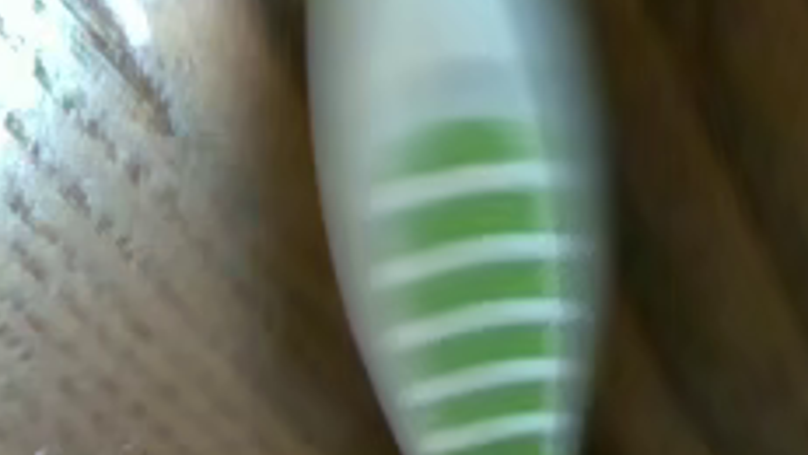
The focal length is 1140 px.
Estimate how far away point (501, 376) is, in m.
0.077
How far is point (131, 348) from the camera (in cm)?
8.3
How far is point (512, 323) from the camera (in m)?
0.076
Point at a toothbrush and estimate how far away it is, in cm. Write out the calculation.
Position in the image: (456, 141)
Endpoints: (323, 186), (595, 160)
Span in the image = sqrt((595 - 323)^2 + (186 - 160)^2) = 273 px
Physical span ≈ 1.8 cm
Depth = focal length * physical span / span in the image = 1140 * 1.8 / 273 = 7.5 cm
